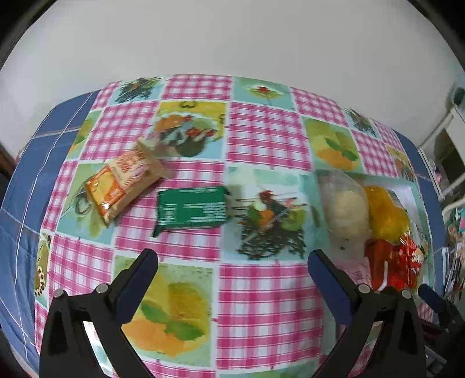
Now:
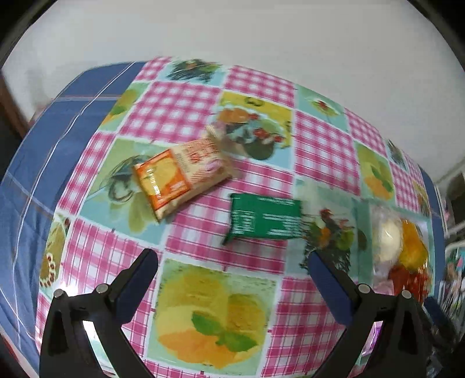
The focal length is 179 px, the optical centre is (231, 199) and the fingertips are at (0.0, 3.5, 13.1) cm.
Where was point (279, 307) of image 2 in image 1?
[220, 295]
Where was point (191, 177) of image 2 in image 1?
[123, 184]
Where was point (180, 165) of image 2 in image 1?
[115, 175]
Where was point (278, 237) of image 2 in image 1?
[200, 224]
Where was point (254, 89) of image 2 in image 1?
[189, 93]
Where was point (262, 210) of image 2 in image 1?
[184, 200]
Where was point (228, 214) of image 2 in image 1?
[156, 210]
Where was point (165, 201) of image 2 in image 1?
[108, 207]
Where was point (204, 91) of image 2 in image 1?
[145, 106]
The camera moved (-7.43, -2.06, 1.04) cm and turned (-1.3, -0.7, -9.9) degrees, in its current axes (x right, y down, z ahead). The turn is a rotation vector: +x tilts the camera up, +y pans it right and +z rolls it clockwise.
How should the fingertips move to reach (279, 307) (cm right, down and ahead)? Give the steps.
Match in image 1: (220, 295)
Lens distortion: too large to triangulate
Depth ≈ 15.5 cm
Right of the camera ≈ 5.0 cm
Down from the camera ≈ 11.1 cm
Offset = (right, down, depth) - fingertips = (5.0, 11.1, 15.5) - (0.0, 3.5, 13.1) = (5.0, 7.6, 2.4) cm
Would the fingertips close on that exact spot? no
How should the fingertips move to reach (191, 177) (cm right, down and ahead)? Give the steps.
Match in image 1: (123, 184)
Lens distortion: too large to triangulate
Depth ≈ 16.4 cm
Right of the camera = (x - centre x) · depth / focal length = (191 - 231) · 16.4 / 179 = -3.7 cm
Down from the camera = (y - centre y) · depth / focal length = (177 - 199) · 16.4 / 179 = -2.0 cm
Offset = (right, down, depth) - fingertips = (-3.7, -2.0, 16.4) - (0.0, 3.5, 13.1) = (-3.7, -5.5, 3.3) cm
Would the fingertips close on that exact spot? no
